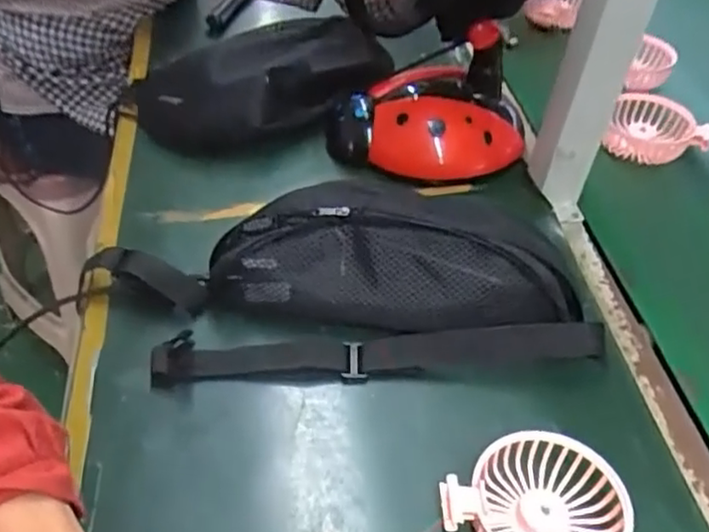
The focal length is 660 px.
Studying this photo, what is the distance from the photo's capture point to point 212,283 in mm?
508

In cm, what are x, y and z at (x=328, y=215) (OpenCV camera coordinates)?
(-2.0, -3.7, 49.6)

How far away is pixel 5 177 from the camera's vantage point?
1.03 meters

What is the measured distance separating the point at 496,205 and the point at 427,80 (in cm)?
16.4

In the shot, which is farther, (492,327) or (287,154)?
(287,154)

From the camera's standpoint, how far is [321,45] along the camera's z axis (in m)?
0.69

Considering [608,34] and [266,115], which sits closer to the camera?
[608,34]

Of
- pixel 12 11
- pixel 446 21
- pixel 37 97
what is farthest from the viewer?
pixel 37 97

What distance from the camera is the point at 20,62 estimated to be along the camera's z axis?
34.28 inches

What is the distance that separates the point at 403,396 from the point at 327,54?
391 millimetres

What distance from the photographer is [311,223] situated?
0.50m

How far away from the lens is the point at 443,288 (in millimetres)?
486

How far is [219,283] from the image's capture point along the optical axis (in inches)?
20.00

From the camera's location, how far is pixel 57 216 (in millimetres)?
1059

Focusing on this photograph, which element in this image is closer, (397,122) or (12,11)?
(397,122)

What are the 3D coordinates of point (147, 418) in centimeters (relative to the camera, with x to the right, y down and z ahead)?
(-14.8, 10.9, 45.8)

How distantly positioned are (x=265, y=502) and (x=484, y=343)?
0.624 ft

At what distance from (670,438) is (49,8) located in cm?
83.2

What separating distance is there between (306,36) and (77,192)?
517 mm

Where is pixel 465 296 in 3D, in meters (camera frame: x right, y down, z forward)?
(0.080, 0.023, 0.482)

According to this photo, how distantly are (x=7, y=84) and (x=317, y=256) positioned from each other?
0.67 metres

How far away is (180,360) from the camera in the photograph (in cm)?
47.6

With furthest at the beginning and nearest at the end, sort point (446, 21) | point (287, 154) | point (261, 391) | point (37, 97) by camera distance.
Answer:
point (37, 97) → point (287, 154) → point (446, 21) → point (261, 391)
